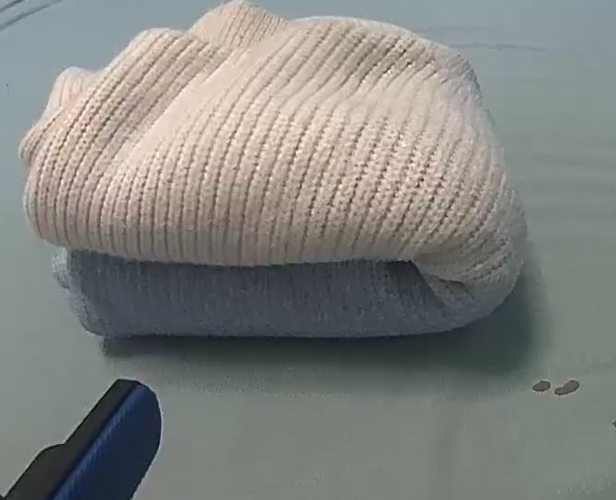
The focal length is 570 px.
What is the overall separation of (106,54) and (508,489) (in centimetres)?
55.8

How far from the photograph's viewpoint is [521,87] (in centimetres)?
41.0

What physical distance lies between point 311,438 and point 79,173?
148 mm

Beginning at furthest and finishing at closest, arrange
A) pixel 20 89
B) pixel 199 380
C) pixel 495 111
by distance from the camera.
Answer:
pixel 20 89 > pixel 495 111 > pixel 199 380

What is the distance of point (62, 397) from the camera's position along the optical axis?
0.895 ft

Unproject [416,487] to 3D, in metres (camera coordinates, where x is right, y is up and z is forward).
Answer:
(0.043, -0.100, 0.220)

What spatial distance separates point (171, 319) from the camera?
25.6 centimetres

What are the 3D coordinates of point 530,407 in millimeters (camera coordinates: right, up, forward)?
(99, -73, 235)

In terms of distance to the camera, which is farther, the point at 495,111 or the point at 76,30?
the point at 76,30

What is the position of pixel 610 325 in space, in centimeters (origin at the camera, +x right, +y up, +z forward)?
(15.1, -4.0, 25.5)

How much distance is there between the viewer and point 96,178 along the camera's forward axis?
0.209m

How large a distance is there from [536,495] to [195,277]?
0.172 meters

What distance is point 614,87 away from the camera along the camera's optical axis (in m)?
0.397

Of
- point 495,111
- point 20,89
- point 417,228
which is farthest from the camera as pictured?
point 20,89

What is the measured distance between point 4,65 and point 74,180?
1.744 ft

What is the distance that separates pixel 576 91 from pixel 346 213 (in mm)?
302

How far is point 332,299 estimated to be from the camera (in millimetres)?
236

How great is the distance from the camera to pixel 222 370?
0.898 feet

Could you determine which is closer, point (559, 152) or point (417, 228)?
point (417, 228)

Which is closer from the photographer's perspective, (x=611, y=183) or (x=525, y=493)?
(x=525, y=493)

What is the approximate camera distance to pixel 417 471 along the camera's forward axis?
0.225 meters

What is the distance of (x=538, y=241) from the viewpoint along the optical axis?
0.301m

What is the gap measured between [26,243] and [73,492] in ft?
1.117
